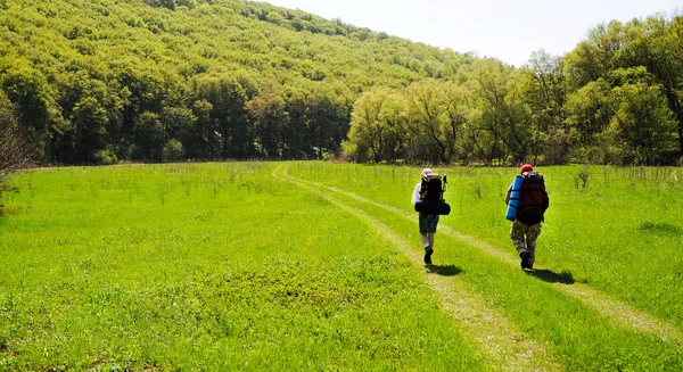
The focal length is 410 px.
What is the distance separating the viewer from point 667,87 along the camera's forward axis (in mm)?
55969

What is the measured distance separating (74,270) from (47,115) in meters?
79.5

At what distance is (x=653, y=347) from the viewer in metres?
7.13

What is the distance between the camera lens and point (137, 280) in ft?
38.3

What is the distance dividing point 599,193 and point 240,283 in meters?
25.3

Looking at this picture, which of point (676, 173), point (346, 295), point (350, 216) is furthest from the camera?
point (676, 173)

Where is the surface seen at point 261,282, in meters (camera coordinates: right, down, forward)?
(-2.23, 2.69, 11.36)

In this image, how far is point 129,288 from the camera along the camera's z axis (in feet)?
35.8

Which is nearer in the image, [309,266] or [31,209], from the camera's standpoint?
[309,266]

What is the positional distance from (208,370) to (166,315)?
2.72m

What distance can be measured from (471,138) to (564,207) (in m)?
50.9

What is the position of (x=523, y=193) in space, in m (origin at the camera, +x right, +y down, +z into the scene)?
(5.34, 0.23, 12.02)

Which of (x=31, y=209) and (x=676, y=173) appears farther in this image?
(x=676, y=173)

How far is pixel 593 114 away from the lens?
57.4 metres

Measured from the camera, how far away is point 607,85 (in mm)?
56531

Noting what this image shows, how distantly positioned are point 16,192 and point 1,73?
58.8m

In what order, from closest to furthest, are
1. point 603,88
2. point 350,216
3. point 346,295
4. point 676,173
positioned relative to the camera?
point 346,295 → point 350,216 → point 676,173 → point 603,88

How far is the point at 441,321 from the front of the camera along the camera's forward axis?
8.55 metres

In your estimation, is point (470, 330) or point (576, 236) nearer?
point (470, 330)

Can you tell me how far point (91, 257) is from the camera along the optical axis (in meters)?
14.0

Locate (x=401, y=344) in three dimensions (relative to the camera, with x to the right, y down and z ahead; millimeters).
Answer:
(1137, 3009, 7770)

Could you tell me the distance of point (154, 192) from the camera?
32219mm

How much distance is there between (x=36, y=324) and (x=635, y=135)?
60.7 m
